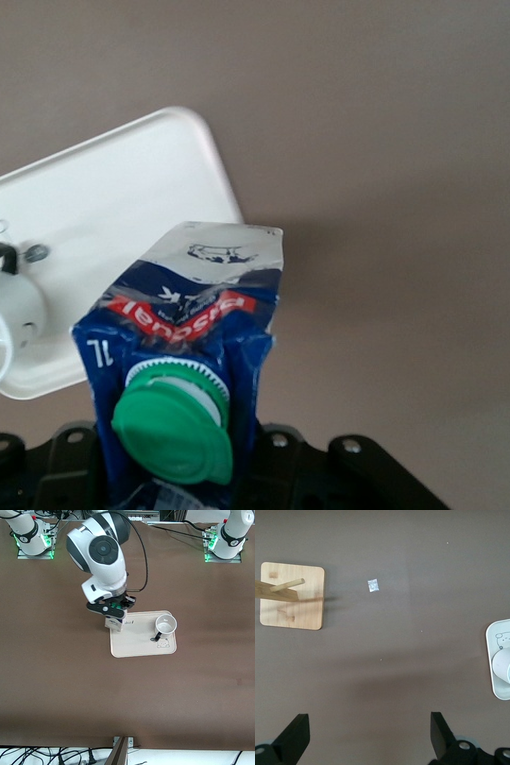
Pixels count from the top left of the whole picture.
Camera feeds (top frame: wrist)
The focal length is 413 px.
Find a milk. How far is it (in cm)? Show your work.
Pixel: (189, 330)
Endpoints: (80, 353), (258, 378)
Span in pixels = √((258 - 80)² + (378 - 353)²) = 180 px
Real span ≈ 5.1 cm
Depth = focal length · real span / span in pixels = 413 · 5.1 / 180 = 11.7 cm
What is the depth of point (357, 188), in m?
0.394
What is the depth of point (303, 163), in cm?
39.0
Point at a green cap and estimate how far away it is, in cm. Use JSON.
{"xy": [172, 420], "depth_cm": 10.8}
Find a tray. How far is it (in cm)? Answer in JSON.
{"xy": [104, 191], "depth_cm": 39.7}
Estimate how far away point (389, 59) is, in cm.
36.8
